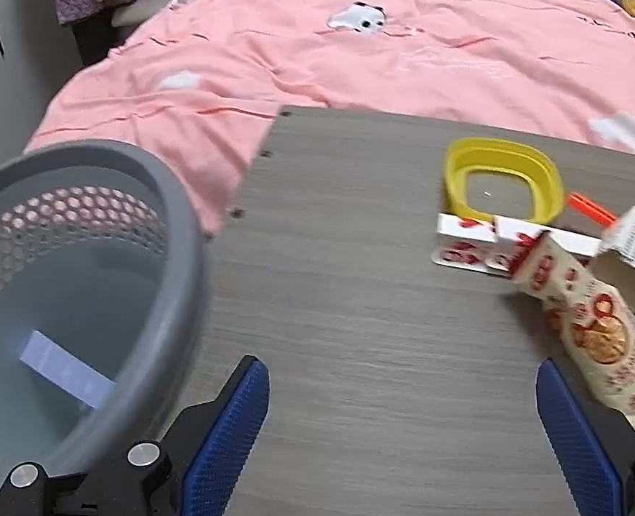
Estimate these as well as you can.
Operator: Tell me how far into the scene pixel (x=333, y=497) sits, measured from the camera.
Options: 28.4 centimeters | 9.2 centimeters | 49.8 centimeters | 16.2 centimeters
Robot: 16.2 centimeters
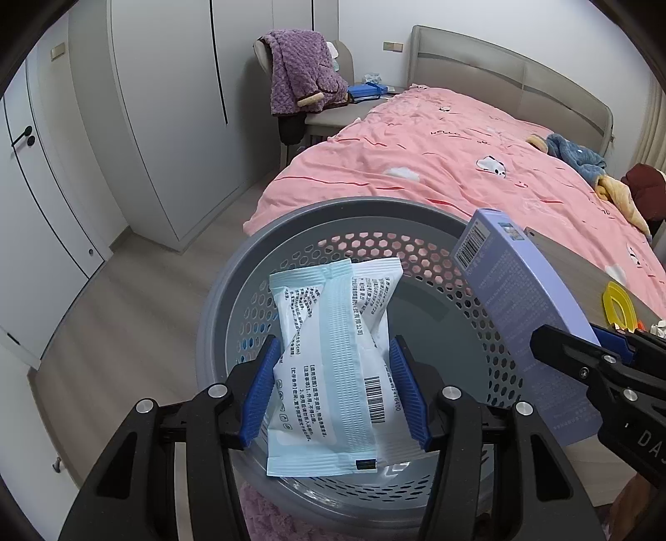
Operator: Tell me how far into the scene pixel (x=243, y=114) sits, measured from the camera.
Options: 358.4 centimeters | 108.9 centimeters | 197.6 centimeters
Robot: 108.9 centimeters
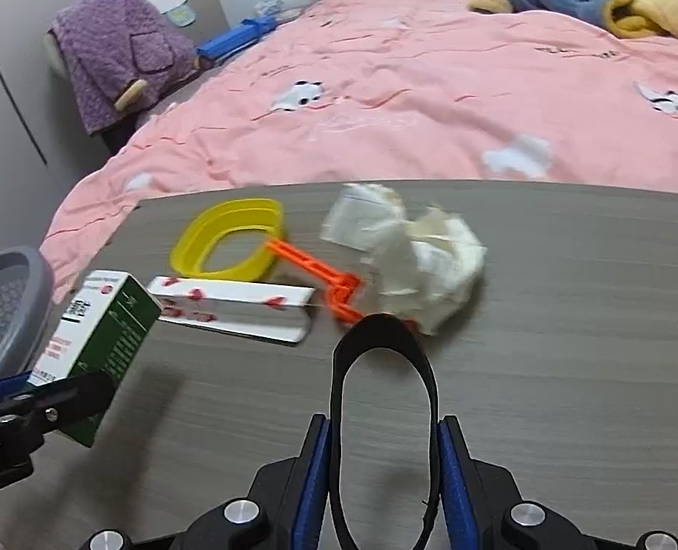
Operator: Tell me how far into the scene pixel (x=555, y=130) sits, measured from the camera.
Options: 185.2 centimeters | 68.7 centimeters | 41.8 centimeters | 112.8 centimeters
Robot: 41.8 centimeters
